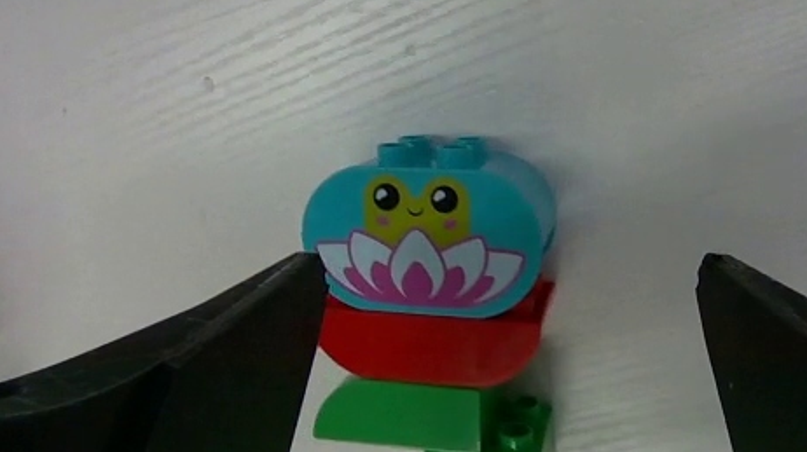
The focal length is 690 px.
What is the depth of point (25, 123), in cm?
22.5
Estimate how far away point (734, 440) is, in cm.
12.6
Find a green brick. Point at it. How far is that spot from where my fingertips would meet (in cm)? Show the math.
Where the fingertips would meet: at (507, 269), depth ~ 14.9 cm
Green brick: at (418, 416), depth ~ 18.2 cm
Forward = object depth - fingertip depth = 18.2 - 14.9 = 3.3 cm
Right of the fingertips ~ -2.4 cm
Down from the fingertips ~ 4.3 cm
Straight-line distance = sqrt(forward**2 + right**2 + down**2) = sqrt(3.3**2 + (-2.4)**2 + 4.3**2) = 5.9 cm
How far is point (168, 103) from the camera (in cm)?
21.4
